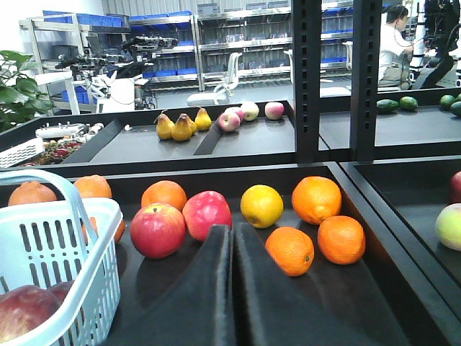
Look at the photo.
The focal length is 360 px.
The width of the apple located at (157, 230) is 0.094 m.
